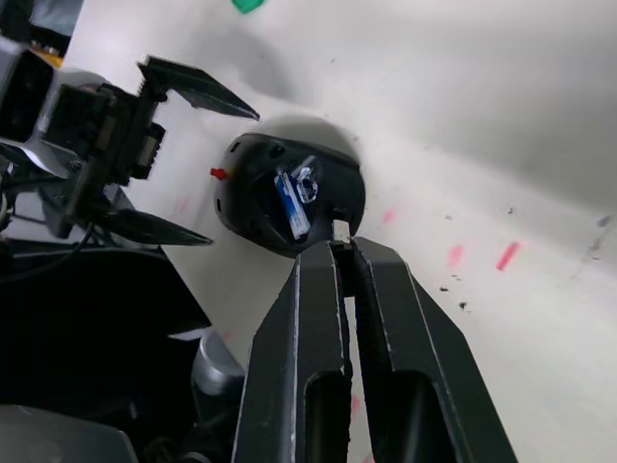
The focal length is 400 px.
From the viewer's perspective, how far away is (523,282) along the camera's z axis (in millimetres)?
141

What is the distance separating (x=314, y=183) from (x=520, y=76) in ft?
0.315

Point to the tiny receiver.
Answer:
[340, 229]

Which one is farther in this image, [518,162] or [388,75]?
[388,75]

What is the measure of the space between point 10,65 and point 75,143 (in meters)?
0.051

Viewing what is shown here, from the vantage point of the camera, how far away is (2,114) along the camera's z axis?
0.171 m

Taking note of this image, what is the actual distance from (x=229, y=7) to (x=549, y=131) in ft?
0.832

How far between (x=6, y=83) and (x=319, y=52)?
15.6 cm

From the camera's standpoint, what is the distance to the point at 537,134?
0.469ft

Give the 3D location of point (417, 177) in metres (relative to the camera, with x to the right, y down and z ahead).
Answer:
(0.048, -0.024, 0.175)

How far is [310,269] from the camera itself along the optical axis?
0.258 ft

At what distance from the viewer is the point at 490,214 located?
0.151 meters

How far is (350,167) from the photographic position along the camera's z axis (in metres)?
0.193

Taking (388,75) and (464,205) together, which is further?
(388,75)

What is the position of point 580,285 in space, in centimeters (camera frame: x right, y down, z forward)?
(9.0, 1.8, 12.9)

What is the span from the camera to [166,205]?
0.320 metres

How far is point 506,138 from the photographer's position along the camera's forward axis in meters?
0.150

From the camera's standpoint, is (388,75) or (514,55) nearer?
(514,55)
